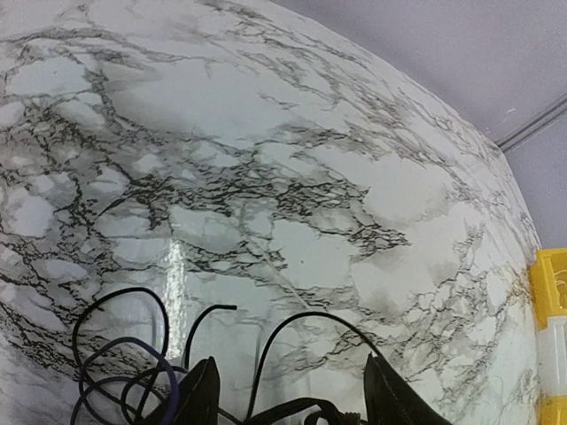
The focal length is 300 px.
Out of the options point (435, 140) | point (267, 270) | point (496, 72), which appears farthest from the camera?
point (496, 72)

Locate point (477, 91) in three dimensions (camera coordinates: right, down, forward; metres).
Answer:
(0.396, -0.268, 0.506)

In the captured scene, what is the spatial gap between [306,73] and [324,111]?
0.051 meters

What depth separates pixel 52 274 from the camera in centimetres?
10.2

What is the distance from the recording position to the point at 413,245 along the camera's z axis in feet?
0.767

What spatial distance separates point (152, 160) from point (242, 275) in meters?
0.079

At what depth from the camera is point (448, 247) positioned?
26.6cm

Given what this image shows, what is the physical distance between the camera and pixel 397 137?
0.998 feet

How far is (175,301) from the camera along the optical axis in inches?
5.01

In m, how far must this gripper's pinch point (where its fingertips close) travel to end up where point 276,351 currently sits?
0.050

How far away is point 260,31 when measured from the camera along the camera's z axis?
0.268 m

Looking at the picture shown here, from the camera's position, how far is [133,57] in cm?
17.3

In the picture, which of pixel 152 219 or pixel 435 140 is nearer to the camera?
pixel 152 219

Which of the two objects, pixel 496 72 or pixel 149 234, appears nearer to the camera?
pixel 149 234

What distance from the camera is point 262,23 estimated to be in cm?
27.7

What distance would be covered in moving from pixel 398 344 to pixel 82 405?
0.185 m

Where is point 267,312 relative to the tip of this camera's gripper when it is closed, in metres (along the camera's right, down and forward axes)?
(-0.012, -0.005, 0.055)

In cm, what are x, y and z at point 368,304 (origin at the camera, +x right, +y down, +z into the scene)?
(5.2, 5.5, 18.4)

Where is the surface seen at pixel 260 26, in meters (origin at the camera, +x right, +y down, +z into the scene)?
(-0.031, -0.205, 0.272)

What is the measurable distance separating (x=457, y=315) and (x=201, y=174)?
23.8cm

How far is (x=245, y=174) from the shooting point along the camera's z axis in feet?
0.585

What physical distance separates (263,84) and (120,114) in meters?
0.120

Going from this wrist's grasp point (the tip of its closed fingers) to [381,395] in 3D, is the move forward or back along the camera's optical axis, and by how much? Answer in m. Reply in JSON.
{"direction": "back", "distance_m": 0.020}

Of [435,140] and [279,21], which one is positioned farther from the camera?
[435,140]

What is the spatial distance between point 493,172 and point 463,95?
6.91 inches

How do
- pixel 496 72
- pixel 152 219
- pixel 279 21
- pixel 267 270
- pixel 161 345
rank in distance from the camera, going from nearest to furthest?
pixel 161 345 → pixel 152 219 → pixel 267 270 → pixel 279 21 → pixel 496 72

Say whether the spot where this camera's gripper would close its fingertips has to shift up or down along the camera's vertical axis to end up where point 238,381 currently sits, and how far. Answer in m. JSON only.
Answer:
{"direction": "down", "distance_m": 0.023}
